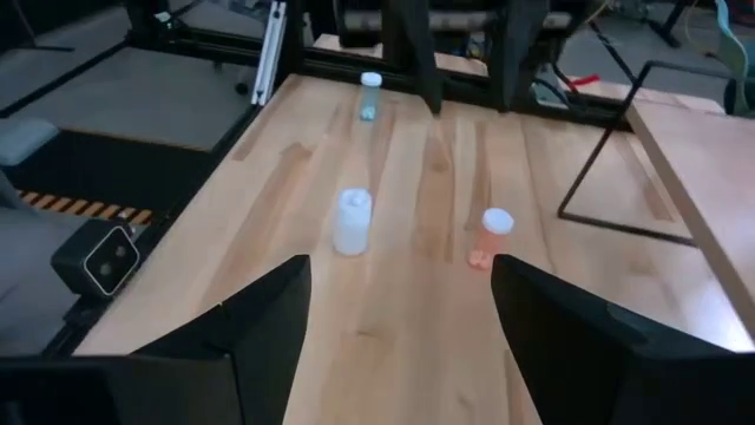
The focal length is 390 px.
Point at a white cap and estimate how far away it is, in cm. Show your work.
Position in the image: (497, 218)
Endpoints: (483, 221), (513, 221)
Apparent span = 513 − 483 = 30 px
Actual span ≈ 2.7 cm
Depth = focal length × actual span ÷ apparent span = 390 × 2.7 ÷ 30 = 35.1 cm
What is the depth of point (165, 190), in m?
1.587
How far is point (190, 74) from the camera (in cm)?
233.8
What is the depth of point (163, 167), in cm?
169.8
